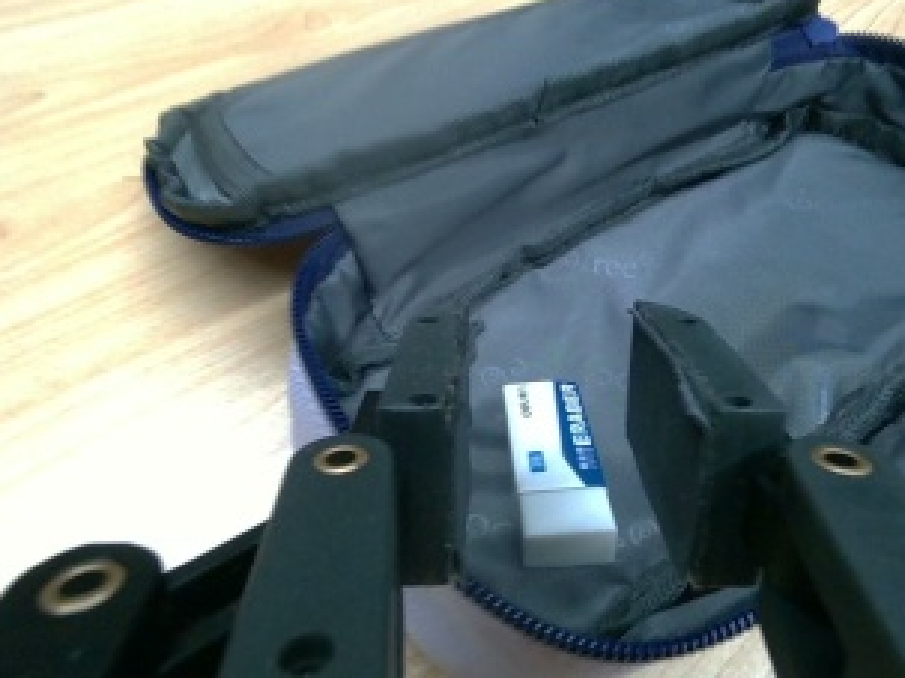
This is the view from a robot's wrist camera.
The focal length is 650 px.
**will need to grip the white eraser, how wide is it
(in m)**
0.019 m

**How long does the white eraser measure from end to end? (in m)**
0.041 m

